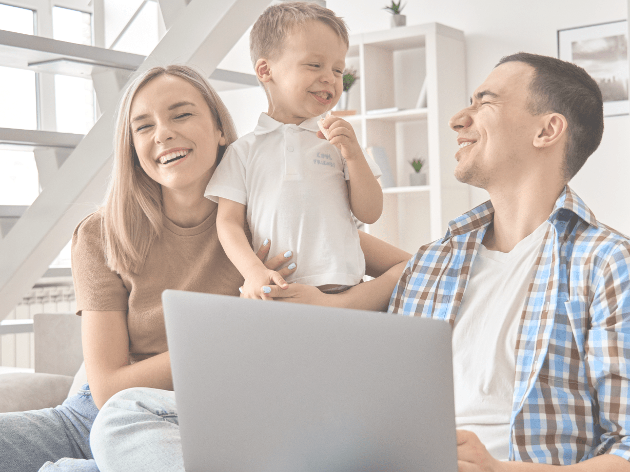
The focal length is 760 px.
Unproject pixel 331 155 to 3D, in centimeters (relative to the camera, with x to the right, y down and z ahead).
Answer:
(3, -17, 157)

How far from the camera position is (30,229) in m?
2.29

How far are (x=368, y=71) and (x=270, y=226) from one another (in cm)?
310

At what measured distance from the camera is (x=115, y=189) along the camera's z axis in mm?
1571

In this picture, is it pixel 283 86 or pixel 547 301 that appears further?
pixel 283 86

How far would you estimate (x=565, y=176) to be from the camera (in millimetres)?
1411

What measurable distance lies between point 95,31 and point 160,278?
132 centimetres

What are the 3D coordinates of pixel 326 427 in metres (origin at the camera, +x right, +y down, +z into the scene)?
(0.01, 0.19, 0.75)

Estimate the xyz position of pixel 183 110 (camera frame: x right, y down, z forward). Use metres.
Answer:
(-0.27, -0.25, 1.55)

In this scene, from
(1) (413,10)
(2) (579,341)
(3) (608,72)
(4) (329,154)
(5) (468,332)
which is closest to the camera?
(2) (579,341)

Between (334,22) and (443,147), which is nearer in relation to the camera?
(334,22)

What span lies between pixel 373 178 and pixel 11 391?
1.05 meters

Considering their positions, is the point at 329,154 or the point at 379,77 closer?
the point at 329,154

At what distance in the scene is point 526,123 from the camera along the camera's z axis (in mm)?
1398

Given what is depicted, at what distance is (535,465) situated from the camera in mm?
962

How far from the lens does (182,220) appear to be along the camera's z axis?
1.61 meters

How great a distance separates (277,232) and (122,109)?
0.42 meters

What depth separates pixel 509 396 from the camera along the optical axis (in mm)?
1213

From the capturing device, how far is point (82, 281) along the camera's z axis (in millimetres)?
1515

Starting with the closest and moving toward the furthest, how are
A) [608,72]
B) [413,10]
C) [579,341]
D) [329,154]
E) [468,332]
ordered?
1. [579,341]
2. [468,332]
3. [329,154]
4. [608,72]
5. [413,10]

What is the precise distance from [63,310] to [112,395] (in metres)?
3.15

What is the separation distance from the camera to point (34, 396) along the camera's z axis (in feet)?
6.30

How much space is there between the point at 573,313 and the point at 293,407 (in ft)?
1.81
